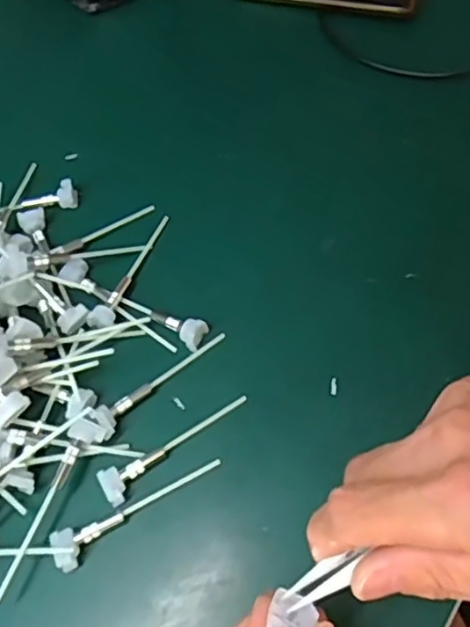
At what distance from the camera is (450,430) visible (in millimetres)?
217

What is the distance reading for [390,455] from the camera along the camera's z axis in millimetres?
233

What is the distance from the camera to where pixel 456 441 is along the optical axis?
8.40 inches

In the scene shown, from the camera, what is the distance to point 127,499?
1.113ft

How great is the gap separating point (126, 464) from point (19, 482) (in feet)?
0.176

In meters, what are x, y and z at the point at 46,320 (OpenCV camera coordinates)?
(-0.111, 0.001, 0.370)

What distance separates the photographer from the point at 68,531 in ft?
1.075

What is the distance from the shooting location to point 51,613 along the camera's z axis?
1.064 ft

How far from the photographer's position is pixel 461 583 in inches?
8.64

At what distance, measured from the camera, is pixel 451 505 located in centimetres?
20.2

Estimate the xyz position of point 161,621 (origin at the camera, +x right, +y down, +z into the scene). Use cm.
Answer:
(-3.3, 14.1, 31.6)

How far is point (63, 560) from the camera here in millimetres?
317

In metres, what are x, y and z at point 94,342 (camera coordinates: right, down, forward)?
(-0.081, 0.013, 0.362)

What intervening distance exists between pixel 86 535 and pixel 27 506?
0.040 m

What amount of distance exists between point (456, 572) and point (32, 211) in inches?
12.68

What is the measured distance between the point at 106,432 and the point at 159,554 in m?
0.066
